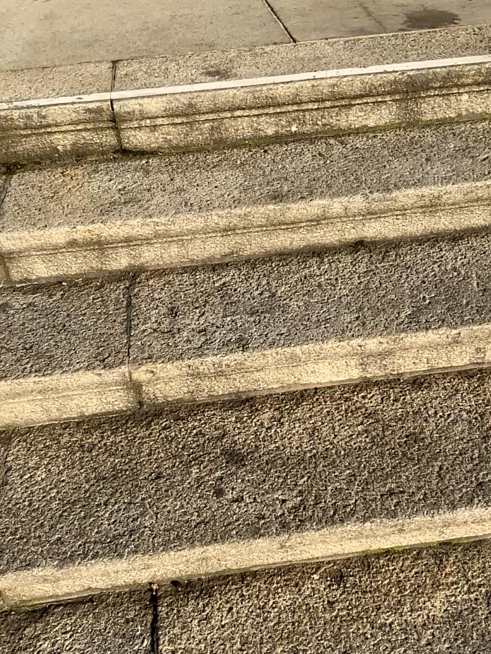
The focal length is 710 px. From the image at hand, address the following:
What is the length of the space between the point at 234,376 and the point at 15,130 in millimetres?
796

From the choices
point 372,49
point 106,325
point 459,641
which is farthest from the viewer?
point 372,49

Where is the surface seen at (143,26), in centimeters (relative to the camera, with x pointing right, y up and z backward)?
(-31, 93, -223)

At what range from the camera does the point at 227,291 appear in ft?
4.83

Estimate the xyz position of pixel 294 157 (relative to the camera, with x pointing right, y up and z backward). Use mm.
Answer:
(115, 393, -1662)

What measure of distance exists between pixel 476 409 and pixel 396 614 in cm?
41

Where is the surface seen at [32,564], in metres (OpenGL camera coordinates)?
(-0.33, -0.37, -1.11)

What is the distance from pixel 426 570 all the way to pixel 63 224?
38.0 inches

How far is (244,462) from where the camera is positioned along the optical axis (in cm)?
126

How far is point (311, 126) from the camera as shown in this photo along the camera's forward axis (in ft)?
5.58

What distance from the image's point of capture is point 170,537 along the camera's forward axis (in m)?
1.13

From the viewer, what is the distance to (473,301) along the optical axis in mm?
1385

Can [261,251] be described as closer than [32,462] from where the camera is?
No

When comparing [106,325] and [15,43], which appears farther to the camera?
[15,43]

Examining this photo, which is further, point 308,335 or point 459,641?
point 308,335

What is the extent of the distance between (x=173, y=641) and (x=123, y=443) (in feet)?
1.21

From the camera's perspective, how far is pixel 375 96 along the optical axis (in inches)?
66.6

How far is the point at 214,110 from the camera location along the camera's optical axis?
1664mm

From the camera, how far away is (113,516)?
1.17 metres

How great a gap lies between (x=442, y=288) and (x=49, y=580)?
0.91 m

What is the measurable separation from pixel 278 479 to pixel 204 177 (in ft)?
2.37

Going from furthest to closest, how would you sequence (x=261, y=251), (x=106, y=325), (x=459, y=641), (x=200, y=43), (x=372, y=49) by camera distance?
(x=200, y=43) > (x=372, y=49) > (x=261, y=251) > (x=106, y=325) > (x=459, y=641)

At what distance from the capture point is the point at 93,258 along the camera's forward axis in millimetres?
1509
